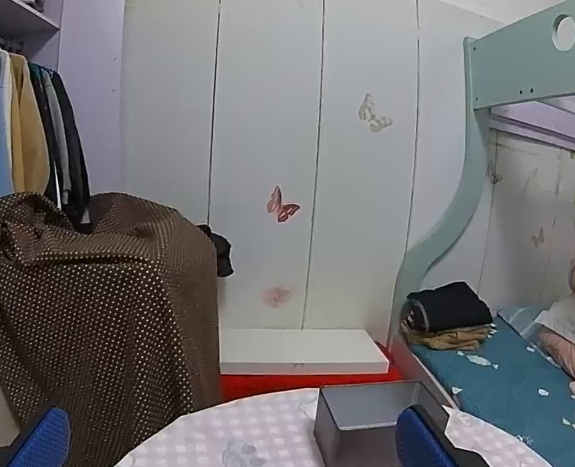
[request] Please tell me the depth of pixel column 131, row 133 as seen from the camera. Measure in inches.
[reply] 56.6
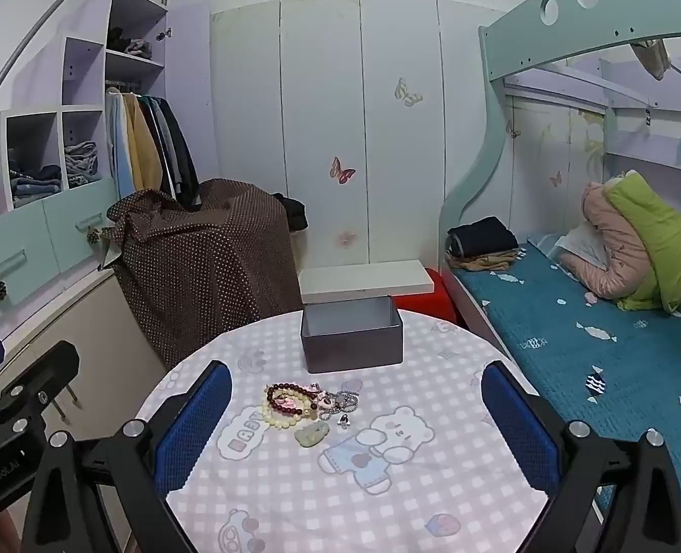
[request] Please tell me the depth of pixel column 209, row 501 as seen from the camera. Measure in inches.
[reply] 9.9
